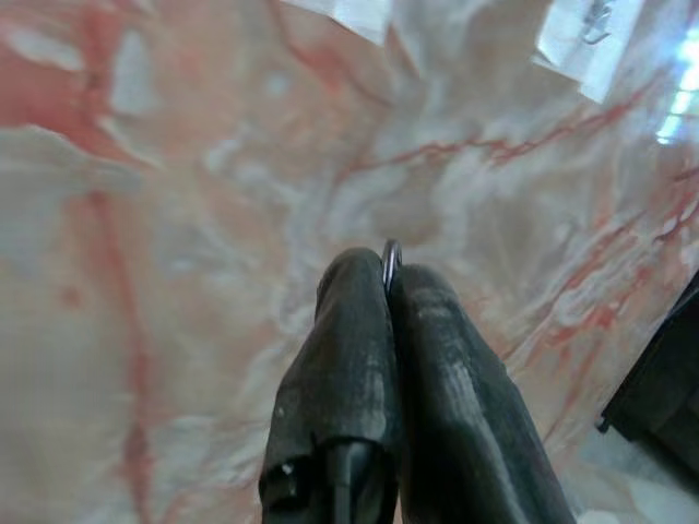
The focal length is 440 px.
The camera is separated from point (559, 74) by 0.308 m.
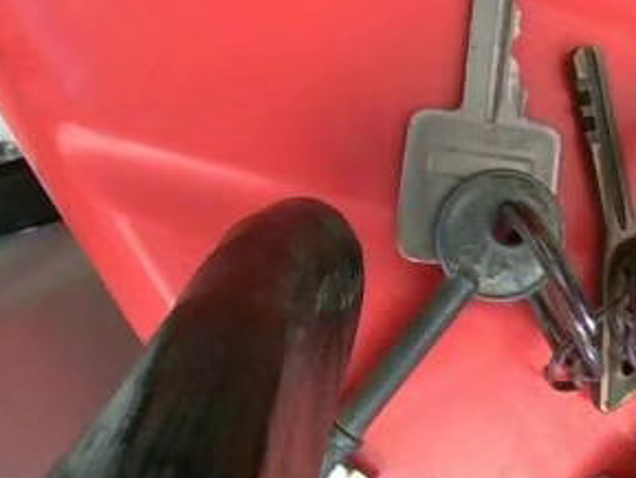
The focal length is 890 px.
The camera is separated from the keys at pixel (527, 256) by 0.114 m.
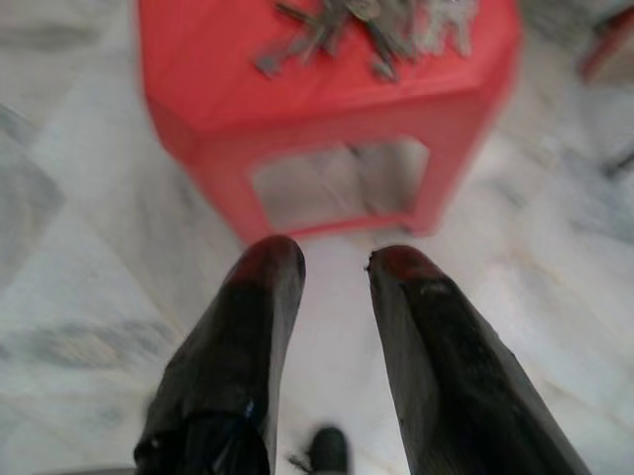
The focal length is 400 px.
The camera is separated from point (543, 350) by 0.647 m.
